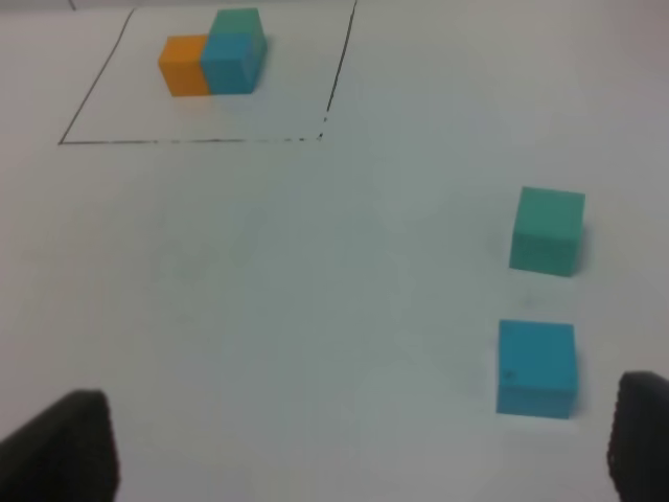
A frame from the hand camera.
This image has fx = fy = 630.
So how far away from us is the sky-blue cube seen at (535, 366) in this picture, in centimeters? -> ~33.6 centimeters
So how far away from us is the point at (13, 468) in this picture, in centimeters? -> ~8.8 centimeters
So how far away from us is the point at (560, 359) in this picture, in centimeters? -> ~33.6 centimeters
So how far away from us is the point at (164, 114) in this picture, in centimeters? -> ~57.2 centimeters
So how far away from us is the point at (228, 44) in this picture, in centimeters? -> ~55.9 centimeters
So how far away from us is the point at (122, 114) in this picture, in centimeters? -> ~58.0 centimeters
